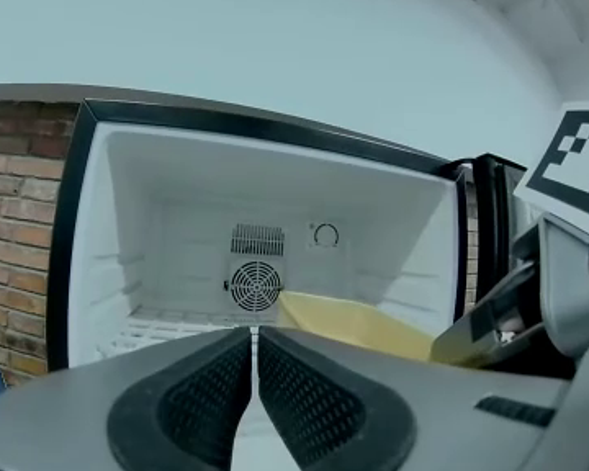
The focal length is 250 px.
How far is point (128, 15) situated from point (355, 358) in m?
0.759

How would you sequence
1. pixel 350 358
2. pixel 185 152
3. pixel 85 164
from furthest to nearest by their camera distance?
pixel 185 152, pixel 85 164, pixel 350 358

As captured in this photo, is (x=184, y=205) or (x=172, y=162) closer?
(x=172, y=162)

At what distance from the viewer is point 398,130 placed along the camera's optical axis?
2.062ft

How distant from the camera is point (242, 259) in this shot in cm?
40.0

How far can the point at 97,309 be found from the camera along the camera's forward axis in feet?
0.604

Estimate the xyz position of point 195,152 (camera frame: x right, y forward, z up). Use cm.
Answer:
(-8.4, 19.3, 7.1)

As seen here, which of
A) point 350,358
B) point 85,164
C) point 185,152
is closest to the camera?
point 350,358

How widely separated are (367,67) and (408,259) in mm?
568

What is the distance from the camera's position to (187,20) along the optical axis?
425 mm

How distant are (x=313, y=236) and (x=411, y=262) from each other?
0.564ft

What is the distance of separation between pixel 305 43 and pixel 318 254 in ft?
1.764

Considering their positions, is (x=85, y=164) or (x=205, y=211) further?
(x=205, y=211)

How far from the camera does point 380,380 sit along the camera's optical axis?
70 millimetres

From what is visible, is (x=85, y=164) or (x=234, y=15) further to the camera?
(x=234, y=15)

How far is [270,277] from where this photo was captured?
0.412 m

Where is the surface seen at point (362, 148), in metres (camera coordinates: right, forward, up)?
(0.066, 0.225, 0.081)

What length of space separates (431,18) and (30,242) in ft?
5.218

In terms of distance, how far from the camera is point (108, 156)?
0.539 ft

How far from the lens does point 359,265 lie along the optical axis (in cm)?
44.6

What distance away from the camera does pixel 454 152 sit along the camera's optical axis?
71.0 centimetres

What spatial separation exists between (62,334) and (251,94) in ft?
1.748

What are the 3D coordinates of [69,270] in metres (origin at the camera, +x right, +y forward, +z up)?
(-0.170, 0.144, -0.033)
